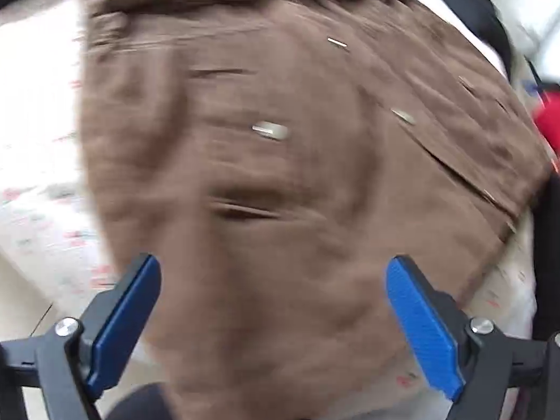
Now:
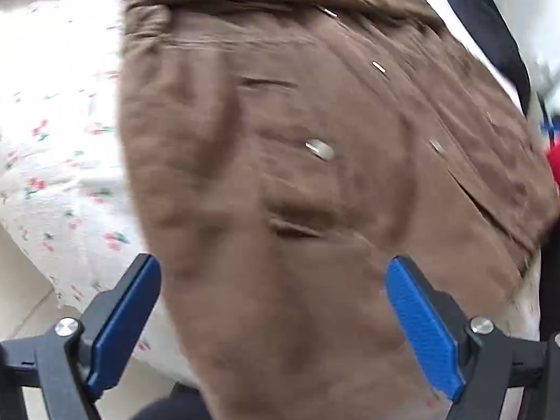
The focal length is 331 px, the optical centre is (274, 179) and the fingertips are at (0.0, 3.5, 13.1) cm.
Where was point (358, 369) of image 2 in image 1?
[309, 349]
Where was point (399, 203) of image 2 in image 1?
[358, 176]
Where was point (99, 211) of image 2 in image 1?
[62, 212]
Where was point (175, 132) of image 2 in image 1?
[124, 131]
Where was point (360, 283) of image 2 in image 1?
[314, 260]
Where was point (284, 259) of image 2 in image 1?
[227, 241]
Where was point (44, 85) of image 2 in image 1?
[13, 103]
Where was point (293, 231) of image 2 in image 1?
[239, 213]
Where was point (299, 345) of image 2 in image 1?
[242, 326]
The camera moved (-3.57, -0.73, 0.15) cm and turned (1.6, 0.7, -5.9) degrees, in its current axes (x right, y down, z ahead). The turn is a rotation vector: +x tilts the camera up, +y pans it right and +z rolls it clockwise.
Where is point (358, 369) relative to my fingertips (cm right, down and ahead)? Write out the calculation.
Match in image 1: (309, 349)
Lens distortion: too large to triangulate
Estimated depth: about 15.6 cm
Right of the camera: about 4.7 cm
Down from the camera: about 10.5 cm
From the fingertips = (right, down, depth) - fingertips = (4.7, 10.5, 15.6) - (0.0, 3.5, 13.1) = (4.7, 7.0, 2.5) cm
Between the fingers? no
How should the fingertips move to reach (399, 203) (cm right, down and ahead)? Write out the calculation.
Match in image 1: (358, 176)
Lens distortion: too large to triangulate
Estimated depth: about 23.9 cm
Right of the camera: about 9.5 cm
Down from the camera: about 1.8 cm
From the fingertips = (right, down, depth) - fingertips = (9.5, 1.8, 23.9) - (0.0, 3.5, 13.1) = (9.5, -1.7, 10.8) cm
Between the fingers? no
